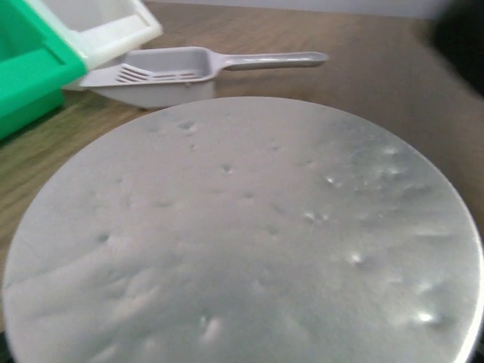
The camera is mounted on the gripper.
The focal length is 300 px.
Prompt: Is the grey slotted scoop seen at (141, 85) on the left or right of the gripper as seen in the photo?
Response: Left.

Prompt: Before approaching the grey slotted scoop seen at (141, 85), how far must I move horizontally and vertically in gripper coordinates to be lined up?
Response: 3.1 inches left, 1.8 inches up.

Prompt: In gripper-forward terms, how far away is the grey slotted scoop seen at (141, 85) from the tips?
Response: 6.3 inches.

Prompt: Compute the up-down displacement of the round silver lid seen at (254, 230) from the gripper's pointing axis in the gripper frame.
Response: 1.6 inches up.

